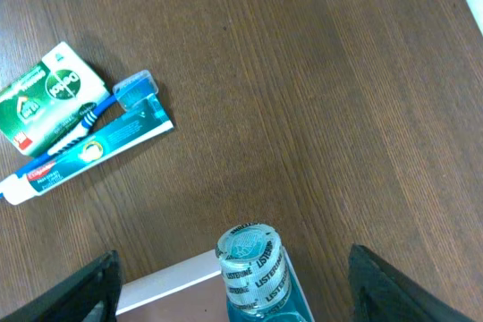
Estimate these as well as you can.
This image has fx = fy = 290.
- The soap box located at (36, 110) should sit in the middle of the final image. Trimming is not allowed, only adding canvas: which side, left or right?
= left
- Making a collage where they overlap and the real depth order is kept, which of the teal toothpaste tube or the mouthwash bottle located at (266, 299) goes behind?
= the teal toothpaste tube
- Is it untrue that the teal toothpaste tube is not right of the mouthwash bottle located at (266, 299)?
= no
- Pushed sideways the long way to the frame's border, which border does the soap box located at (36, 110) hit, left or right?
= right
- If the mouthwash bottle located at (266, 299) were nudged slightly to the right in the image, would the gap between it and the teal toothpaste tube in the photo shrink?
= no
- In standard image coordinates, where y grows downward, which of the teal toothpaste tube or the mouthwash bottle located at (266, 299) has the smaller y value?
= the teal toothpaste tube
